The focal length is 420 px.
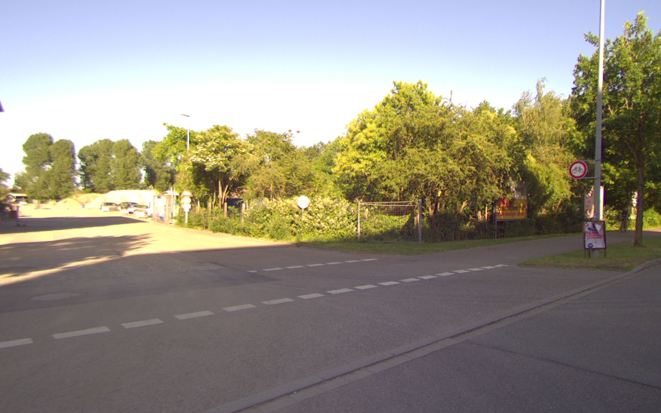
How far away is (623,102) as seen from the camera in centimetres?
1743

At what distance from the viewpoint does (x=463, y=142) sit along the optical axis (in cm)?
1895

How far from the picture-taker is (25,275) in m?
9.10

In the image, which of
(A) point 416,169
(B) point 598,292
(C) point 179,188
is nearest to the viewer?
(B) point 598,292

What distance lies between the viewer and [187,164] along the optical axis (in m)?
27.2

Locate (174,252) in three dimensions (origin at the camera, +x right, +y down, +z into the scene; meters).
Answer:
(-5.18, 1.48, 13.96)

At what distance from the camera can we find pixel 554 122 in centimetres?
4297

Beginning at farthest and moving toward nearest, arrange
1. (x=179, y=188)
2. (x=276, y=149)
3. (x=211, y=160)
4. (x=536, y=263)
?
1. (x=179, y=188)
2. (x=276, y=149)
3. (x=211, y=160)
4. (x=536, y=263)

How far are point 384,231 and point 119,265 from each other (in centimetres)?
1292

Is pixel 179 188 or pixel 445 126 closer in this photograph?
pixel 445 126

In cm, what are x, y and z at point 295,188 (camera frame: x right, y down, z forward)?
(-262, -131, 3156)

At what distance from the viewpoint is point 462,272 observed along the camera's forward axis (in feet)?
33.0

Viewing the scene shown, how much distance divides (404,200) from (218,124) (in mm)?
13361

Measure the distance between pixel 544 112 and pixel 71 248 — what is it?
4152 centimetres

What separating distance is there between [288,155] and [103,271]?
22.0 m

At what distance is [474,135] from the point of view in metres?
18.6

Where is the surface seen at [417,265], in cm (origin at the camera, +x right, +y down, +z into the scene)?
(234, 152, 1114)

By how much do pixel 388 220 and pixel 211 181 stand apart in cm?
1380

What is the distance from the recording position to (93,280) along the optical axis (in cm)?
849

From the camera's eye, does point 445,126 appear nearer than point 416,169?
No

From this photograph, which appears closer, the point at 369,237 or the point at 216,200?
the point at 369,237

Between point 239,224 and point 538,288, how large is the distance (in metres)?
17.5

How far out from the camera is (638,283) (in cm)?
887
